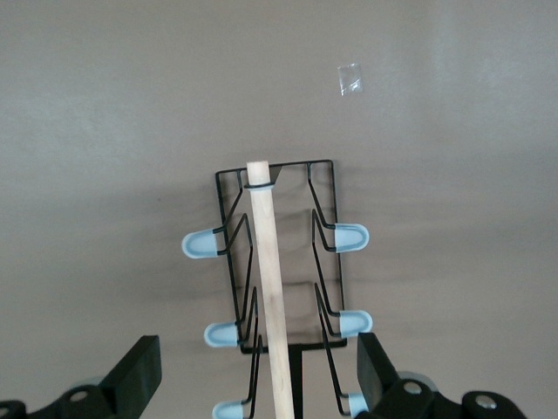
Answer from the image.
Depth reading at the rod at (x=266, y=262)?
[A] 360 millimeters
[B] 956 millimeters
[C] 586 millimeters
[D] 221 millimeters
D
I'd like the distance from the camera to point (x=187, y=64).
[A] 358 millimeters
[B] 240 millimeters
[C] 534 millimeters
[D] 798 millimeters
A
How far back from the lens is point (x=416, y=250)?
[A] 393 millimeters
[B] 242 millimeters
A
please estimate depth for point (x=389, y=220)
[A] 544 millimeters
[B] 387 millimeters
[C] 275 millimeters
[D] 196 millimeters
B
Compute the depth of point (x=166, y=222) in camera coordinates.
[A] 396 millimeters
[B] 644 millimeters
A
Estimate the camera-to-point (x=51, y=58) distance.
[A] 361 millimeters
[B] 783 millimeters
A
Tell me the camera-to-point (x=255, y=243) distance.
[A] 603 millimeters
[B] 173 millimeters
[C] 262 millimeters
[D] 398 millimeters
D
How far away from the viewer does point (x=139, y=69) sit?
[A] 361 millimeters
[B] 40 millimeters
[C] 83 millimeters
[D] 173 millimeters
A
